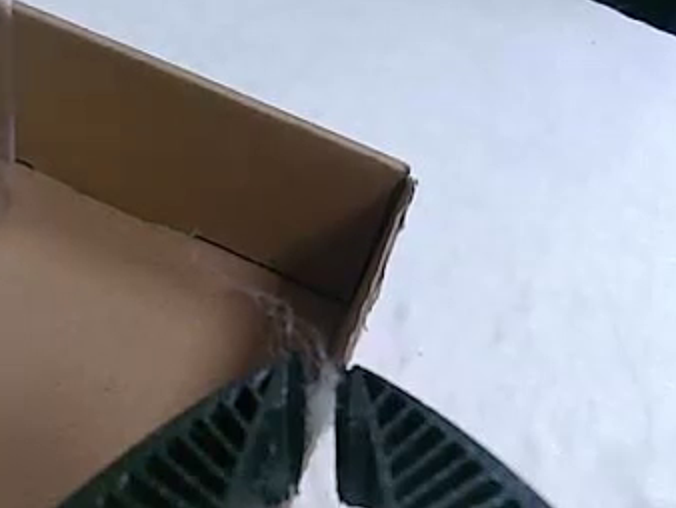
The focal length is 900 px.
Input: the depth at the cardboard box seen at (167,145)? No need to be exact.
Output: around 25 centimetres
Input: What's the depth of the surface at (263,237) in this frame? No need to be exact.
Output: around 26 centimetres
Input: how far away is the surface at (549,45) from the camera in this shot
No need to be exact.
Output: around 43 centimetres
